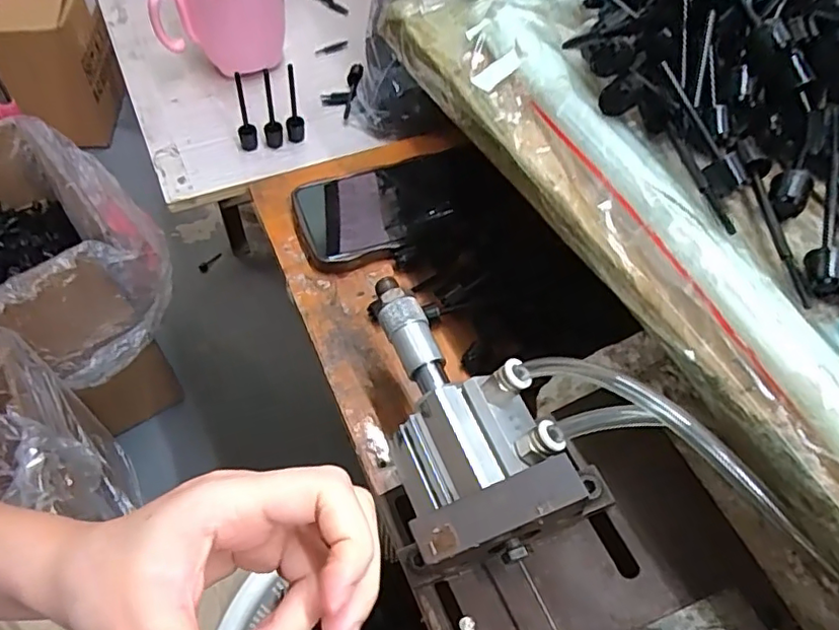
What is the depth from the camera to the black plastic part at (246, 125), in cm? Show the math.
Edges: (239, 74), (249, 152)
Physical size parallel to the image plane ~ 6.2 cm
Size in the image = sqrt((249 - 239)**2 + (152 - 74)**2) = 79 px
Focal length ~ 590 px
Distance = focal length * physical size / size in the image = 590 * 6.2 / 79 = 46.3 cm
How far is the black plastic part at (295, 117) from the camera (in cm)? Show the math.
Edges: (290, 63), (296, 144)
Physical size parallel to the image plane ~ 6.4 cm
Size in the image = sqrt((296 - 290)**2 + (144 - 63)**2) = 81 px
Distance = focal length * physical size / size in the image = 590 * 6.4 / 81 = 46.6 cm
